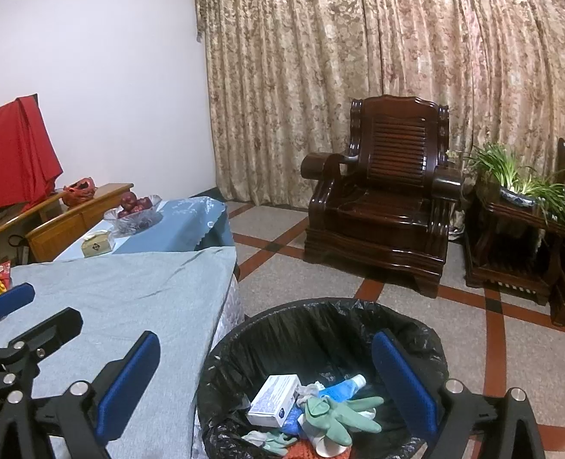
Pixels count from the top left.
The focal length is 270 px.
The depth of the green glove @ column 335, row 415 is 30 centimeters.
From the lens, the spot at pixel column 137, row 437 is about 23 centimeters away.
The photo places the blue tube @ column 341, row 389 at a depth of 40 centimeters.
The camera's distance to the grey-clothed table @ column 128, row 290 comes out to 57 centimeters.
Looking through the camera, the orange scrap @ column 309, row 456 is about 28 centimeters away.
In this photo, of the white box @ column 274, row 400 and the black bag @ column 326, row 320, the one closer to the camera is the white box.
